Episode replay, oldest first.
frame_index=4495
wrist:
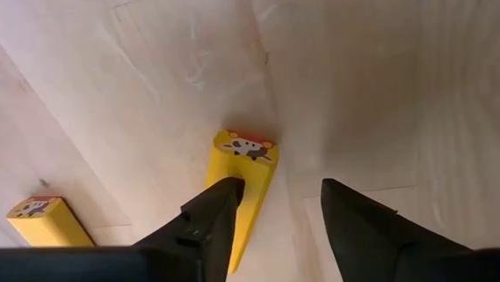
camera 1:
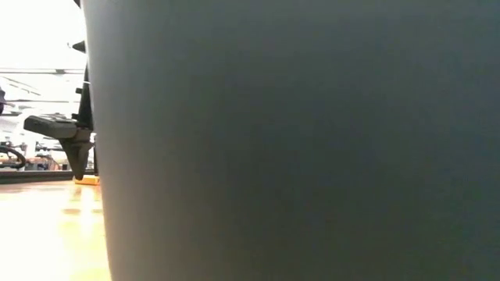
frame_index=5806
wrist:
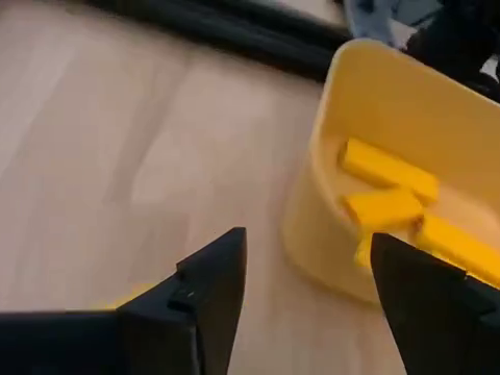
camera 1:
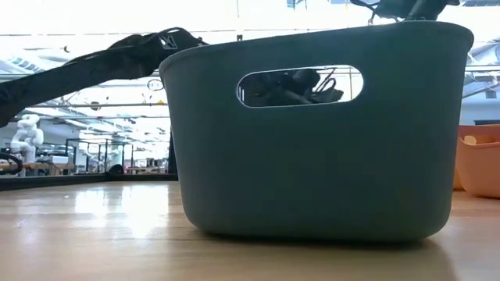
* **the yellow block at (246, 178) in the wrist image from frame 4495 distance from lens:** 4.1 in.
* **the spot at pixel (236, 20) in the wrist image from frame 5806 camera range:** 11.3 in.
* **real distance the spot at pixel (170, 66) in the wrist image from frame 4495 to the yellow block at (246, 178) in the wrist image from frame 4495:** 1.8 in.
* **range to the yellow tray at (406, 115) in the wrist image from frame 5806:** 9.7 in.
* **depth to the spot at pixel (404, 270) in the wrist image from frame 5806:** 3.1 in.
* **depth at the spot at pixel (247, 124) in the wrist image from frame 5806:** 9.6 in.
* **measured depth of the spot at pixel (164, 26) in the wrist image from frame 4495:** 3.4 in.
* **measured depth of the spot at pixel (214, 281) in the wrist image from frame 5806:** 2.9 in.
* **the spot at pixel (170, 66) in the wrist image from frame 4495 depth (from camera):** 3.7 in.
